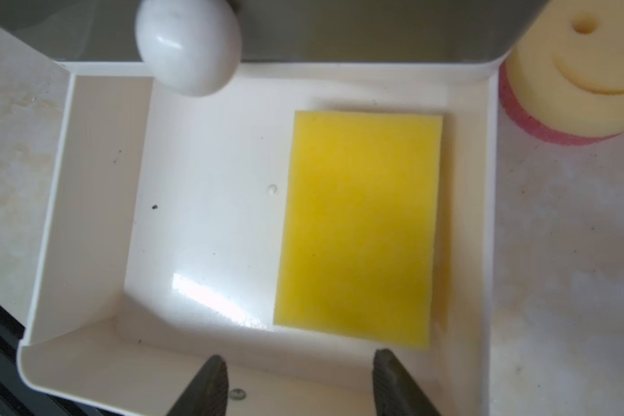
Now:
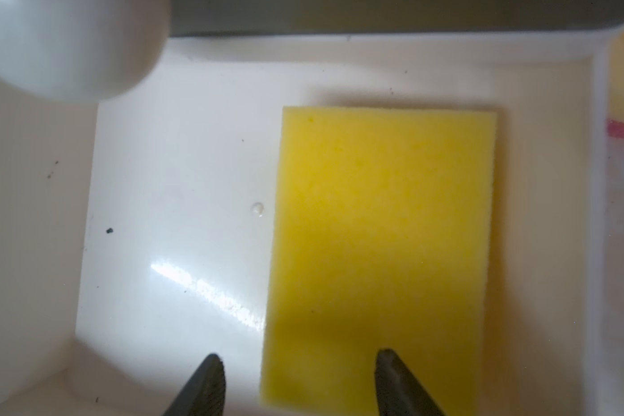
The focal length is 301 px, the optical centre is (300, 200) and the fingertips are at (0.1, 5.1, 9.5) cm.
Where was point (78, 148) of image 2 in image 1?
[136, 142]
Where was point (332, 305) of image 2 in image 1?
[328, 251]
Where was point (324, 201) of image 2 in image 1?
[324, 178]
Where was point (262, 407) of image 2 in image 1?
[274, 329]
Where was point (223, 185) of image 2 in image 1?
[247, 172]
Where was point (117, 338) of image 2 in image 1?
[157, 291]
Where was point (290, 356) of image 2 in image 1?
[297, 288]
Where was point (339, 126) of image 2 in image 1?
[334, 125]
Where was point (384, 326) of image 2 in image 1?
[364, 265]
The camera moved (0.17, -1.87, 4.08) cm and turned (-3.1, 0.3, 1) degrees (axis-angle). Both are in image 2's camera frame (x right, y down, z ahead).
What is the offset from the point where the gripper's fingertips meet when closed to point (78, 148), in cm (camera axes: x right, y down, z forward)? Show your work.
In image 1: (136, 142)
Lens distortion: small
With the camera's turn undone = (136, 142) rotated by (3.1, -0.3, -1) degrees = (131, 128)
Parallax in x = 131 − 78 = 53 px
Pixels from centre = 131 − 300 = -169 px
Depth = (focal length × move right − pixels from centre × move ahead) / parallax = (301 × 0.17 − (-169) × 4.08) / 53 = (51.17 − (-689.52)) / 53 = 740.69 / 53 = 14.0 cm
Right of the camera ≈ -10.3 cm
Down from the camera ≈ -2.2 cm
Offset = (right, down, depth) − fingertips = (-10.3, -2.2, 14.0) − (0.1, 5.1, 9.5) = (-10.4, -7.3, 4.5) cm
Between the fingers? no
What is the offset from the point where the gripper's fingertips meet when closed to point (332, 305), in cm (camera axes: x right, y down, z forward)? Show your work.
In image 1: (328, 251)
Lens distortion: small
With the camera's turn undone = (328, 251) rotated by (3.1, -0.3, -1) degrees = (327, 234)
Parallax in y = 234 − 305 = -71 px
Pixels from centre = 234 − 200 = 34 px
Depth = (focal length × move down − pixels from centre × move ahead) / parallax = (301 × (-1.87) − 34 × 4.08) / (-71) = (-562.87 − 138.72) / (-71) = -701.59 / (-71) = 9.9 cm
Right of the camera ≈ 1.1 cm
Down from the camera ≈ 3.2 cm
Offset = (right, down, depth) − fingertips = (1.1, 3.2, 9.9) − (0.1, 5.1, 9.5) = (1.0, -1.9, 0.4) cm
Between the fingers? maybe
